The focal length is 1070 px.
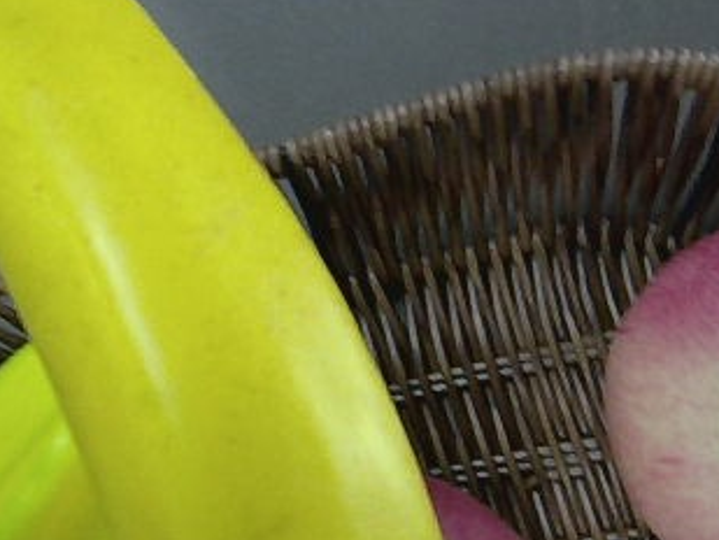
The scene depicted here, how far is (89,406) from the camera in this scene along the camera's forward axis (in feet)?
0.331

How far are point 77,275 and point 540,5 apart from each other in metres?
0.210

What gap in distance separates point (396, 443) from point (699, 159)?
0.561ft

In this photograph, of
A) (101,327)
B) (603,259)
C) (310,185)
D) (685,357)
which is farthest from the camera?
(603,259)

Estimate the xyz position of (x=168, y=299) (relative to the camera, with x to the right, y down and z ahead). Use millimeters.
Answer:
(-18, 3, 98)

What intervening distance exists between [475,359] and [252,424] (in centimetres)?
18.8

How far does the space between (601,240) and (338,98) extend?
3.04 inches

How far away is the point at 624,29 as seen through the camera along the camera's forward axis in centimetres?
28.2

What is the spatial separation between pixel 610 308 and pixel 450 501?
0.070 m

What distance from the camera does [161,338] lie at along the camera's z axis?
0.319 ft

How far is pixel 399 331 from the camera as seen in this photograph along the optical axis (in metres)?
0.283

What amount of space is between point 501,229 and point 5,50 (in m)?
0.175

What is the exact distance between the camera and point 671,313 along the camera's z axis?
0.705 ft

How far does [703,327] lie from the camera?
20.6 centimetres

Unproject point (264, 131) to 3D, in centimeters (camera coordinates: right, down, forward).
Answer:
(-2.6, -3.8, 29.4)

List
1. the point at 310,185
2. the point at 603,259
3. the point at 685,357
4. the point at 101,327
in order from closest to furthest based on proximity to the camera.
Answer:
the point at 101,327 < the point at 685,357 < the point at 310,185 < the point at 603,259

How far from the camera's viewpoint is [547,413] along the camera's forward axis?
0.914 feet

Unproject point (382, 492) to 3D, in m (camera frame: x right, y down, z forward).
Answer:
(0.002, 0.020, 0.100)

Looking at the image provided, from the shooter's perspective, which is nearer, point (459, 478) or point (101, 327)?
point (101, 327)

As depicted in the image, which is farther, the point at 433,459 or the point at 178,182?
the point at 433,459

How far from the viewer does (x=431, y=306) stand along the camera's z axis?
282 mm

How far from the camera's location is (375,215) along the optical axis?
265 millimetres

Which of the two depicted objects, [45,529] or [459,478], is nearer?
[45,529]
